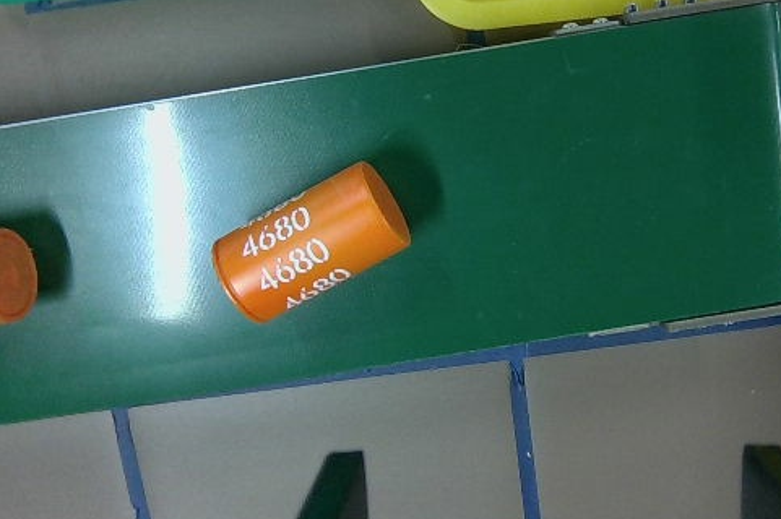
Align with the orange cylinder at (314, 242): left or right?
That's left.
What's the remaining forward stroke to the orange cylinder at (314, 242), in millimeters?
Something like 195 mm.
